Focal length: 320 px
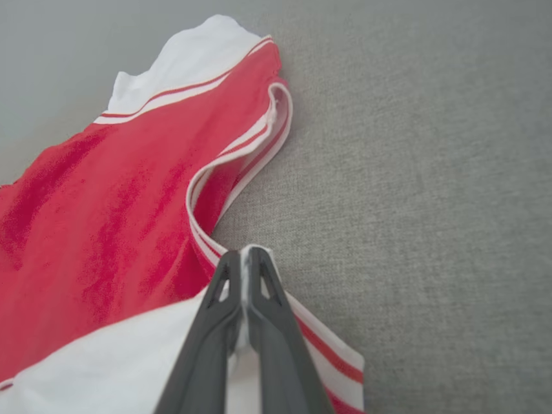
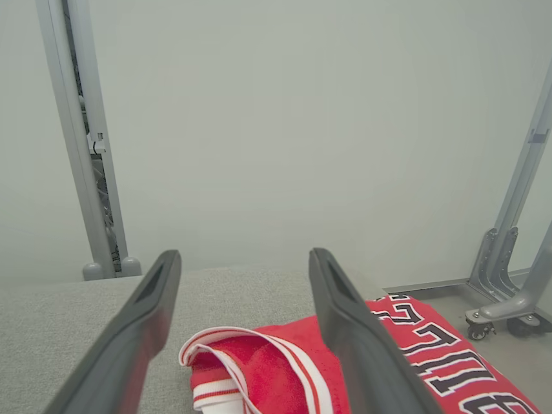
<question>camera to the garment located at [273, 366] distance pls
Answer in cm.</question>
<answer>19.6cm</answer>
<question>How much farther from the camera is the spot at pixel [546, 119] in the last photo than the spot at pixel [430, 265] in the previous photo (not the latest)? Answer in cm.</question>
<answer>68.8cm</answer>
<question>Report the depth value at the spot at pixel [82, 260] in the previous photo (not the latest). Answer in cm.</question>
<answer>17.0cm</answer>
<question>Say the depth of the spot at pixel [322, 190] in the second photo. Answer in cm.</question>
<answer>72.6cm</answer>
